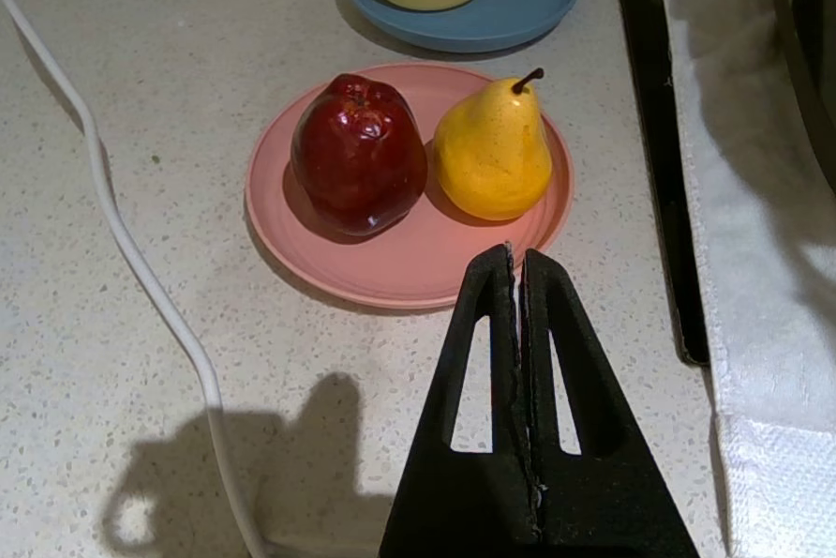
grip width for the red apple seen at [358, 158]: 6.4 cm
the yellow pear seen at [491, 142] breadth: 6.1 cm
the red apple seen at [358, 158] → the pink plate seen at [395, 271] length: 6.9 cm
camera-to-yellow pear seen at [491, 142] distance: 31.3 cm
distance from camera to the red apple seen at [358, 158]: 29.0 cm
